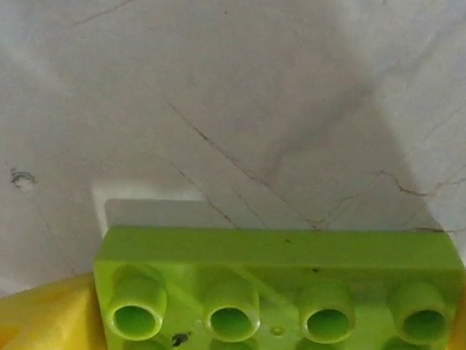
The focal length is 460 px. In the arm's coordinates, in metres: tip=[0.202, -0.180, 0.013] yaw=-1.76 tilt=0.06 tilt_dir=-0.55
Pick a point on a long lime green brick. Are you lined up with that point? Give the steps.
Long lime green brick: at (233, 311)
Where the gripper would land: (276, 296)
Error right in the image ≈ -0.007 m
Error up in the image ≈ 0.007 m (measured parallel to the ground, though from here the point appears below the landing spot)
Image right, in the arm's axes = (cos(yaw), sin(yaw)) = (cos(-1.76), sin(-1.76)) = (-0.188, -0.982)
Image up, in the arm's axes = (-sin(yaw), cos(yaw)) = (0.982, -0.188)
Move = error right × image right + error up × image up = -0.007 × (-0.188, -0.982) + 0.007 × (0.982, -0.188) = (0.008, 0.006) m
Target = tip + move = (0.202, -0.180) + (0.008, 0.006) = (0.210, -0.174) m
Length of the move = √(0.008² + 0.006²) = 0.010 m
Lined up (within 0.02 m)? 0.010 < 0.02, so yes
